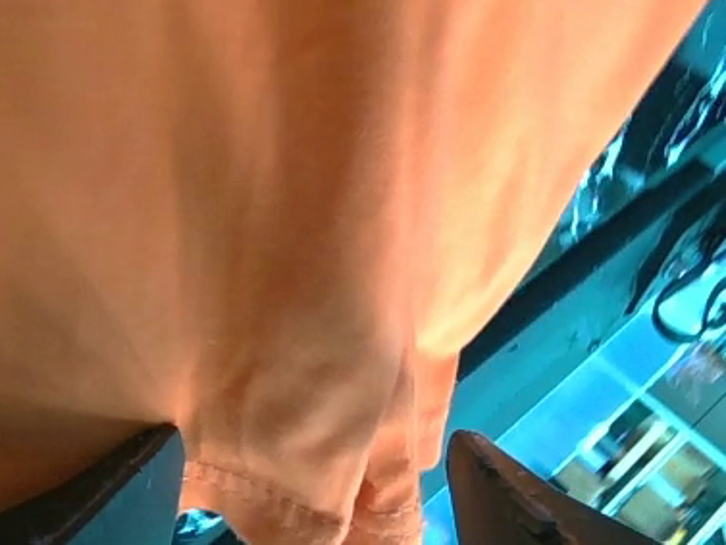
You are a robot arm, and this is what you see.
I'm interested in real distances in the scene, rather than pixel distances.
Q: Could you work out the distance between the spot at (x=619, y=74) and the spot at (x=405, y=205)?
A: Approx. 0.089 metres
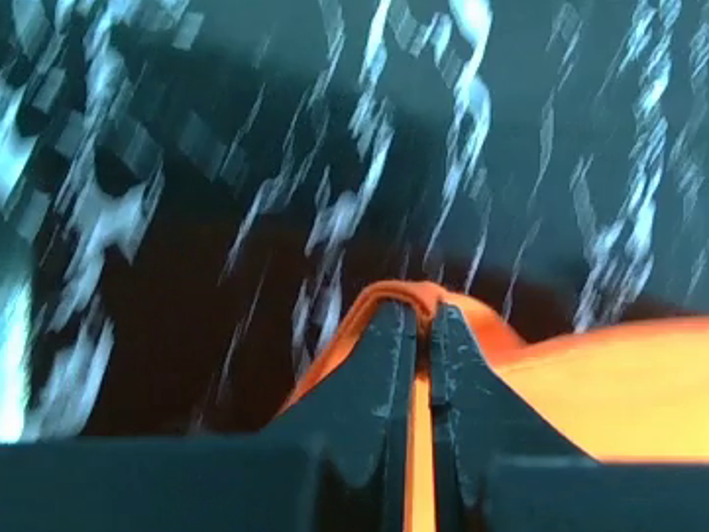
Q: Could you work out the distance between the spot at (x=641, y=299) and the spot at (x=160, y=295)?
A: Approx. 0.267 metres
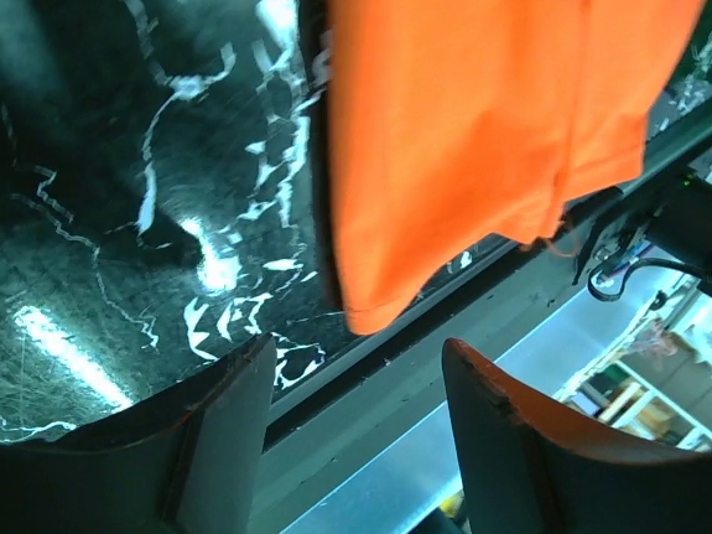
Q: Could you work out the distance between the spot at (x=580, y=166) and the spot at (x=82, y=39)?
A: Approx. 0.228 metres
